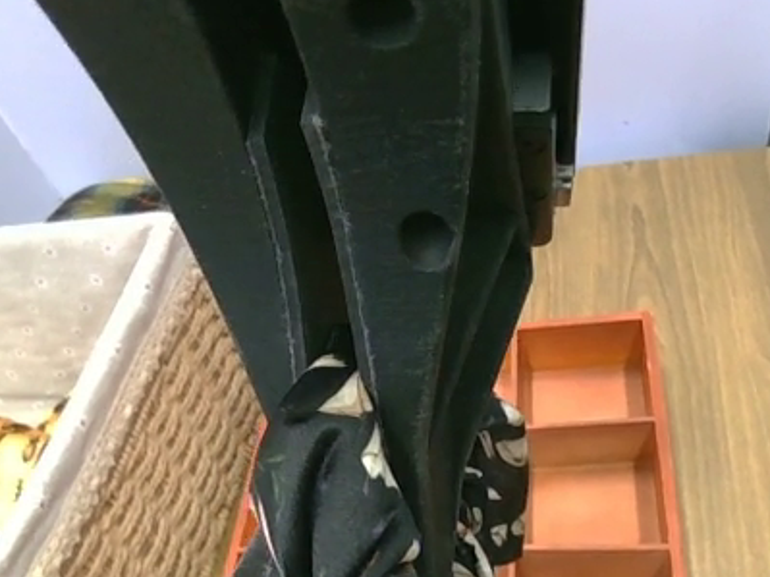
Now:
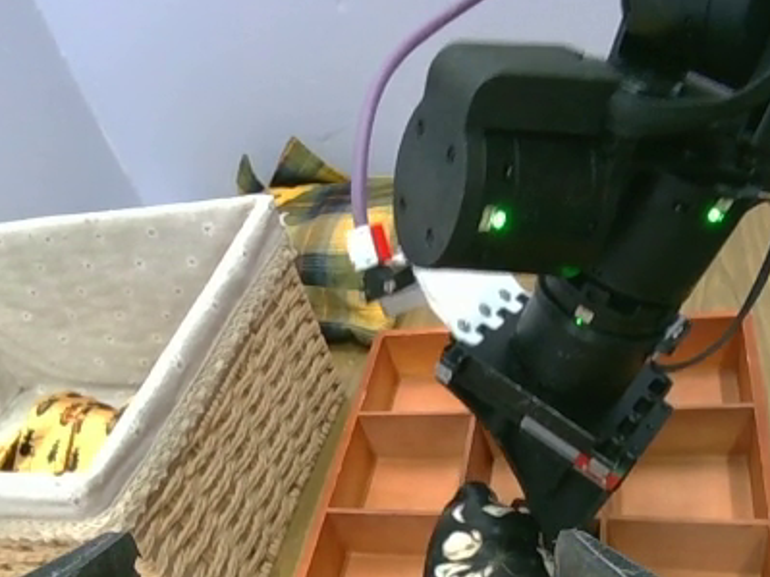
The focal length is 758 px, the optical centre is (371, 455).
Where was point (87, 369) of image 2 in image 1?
[0, 382]
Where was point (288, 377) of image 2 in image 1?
[207, 399]
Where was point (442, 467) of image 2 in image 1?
hidden
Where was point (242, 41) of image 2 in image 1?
hidden
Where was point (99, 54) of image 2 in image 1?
out of view
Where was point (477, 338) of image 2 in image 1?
hidden
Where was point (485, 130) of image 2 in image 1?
moved
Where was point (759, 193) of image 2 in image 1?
moved
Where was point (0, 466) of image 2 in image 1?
out of view
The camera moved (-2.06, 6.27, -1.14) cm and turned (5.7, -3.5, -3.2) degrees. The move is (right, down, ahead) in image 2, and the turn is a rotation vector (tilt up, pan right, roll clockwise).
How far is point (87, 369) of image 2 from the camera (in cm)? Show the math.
In image 1: (0, 382)
Lens distortion: small
Corrected for the turn = (0, 382) rotated by (-5.7, 3.5, 3.2) degrees = (60, 440)
Disparity in y = 440 - 369 = 71 px
Pixels from centre = 440 - 455 = -15 px
Depth = (focal length * move down - pixels from centre * move ahead) / disparity = (758 * 6.27 - (-15) * (-1.14)) / 71 = (4752.66 - 17.1) / 71 = 4735.56 / 71 = 66.7 cm
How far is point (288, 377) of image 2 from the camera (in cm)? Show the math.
In image 1: (207, 399)
Lens distortion: small
Corrected for the turn = (207, 399) rotated by (-5.7, 3.5, 3.2) degrees = (257, 467)
Disparity in y = 467 - 377 = 90 px
Pixels from centre = 467 - 455 = 12 px
Depth = (focal length * move down - pixels from centre * move ahead) / disparity = (758 * 6.27 - 12 * (-1.14)) / 90 = (4752.66 - (-13.68)) / 90 = 4766.34 / 90 = 53.0 cm
